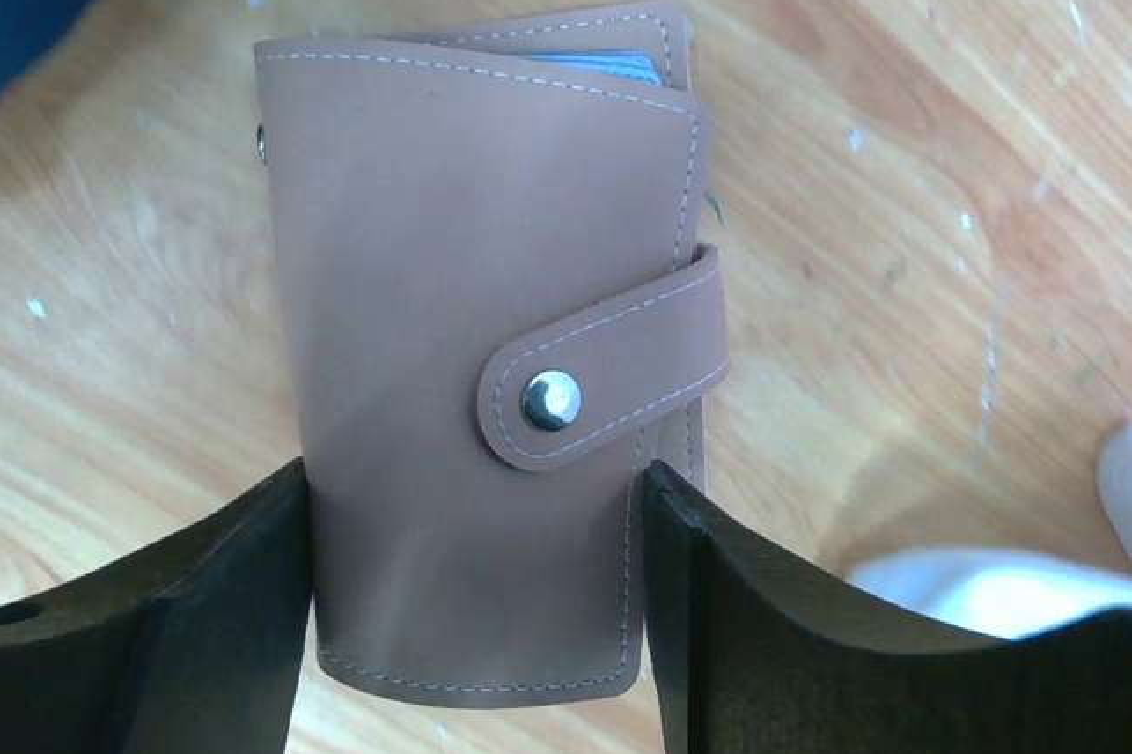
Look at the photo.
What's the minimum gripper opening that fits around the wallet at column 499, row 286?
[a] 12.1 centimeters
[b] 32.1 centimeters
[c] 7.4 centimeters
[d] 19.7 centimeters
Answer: c
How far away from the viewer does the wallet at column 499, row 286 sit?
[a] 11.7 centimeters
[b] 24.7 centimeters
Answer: a
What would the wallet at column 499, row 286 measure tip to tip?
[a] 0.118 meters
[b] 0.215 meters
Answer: a
